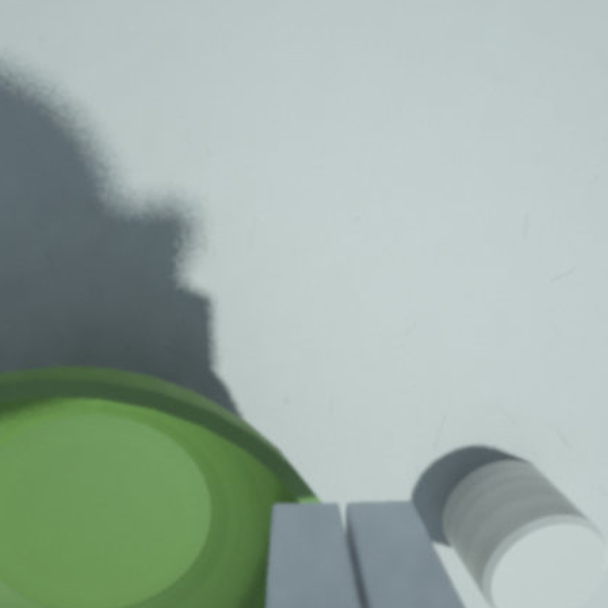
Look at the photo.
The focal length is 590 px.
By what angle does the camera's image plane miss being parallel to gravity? 69 deg.
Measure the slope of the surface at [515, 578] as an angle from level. 0 deg.
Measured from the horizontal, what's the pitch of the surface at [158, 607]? 39 deg.
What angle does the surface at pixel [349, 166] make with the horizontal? 0 deg.
